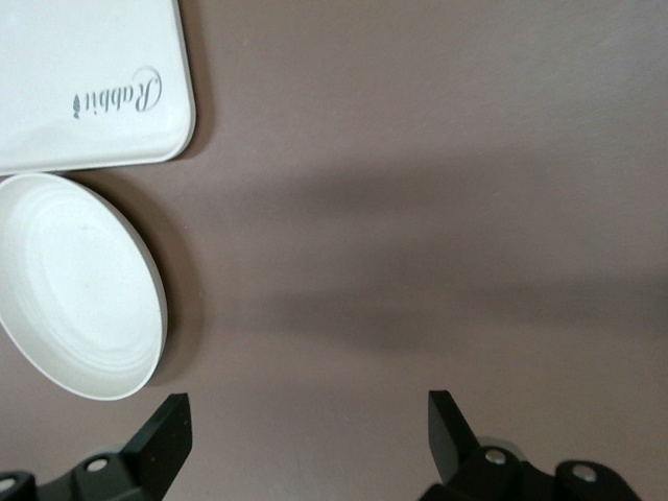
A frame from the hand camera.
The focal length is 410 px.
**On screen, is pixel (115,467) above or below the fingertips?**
below

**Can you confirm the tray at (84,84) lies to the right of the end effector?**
no

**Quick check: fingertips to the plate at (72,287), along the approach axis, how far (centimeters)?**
around 19.9 cm

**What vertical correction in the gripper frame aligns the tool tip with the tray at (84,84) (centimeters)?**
up 16.5 cm

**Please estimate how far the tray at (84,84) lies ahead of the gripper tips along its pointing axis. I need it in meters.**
around 0.145 m

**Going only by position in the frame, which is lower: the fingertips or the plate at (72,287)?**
the fingertips

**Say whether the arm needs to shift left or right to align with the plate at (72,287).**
left

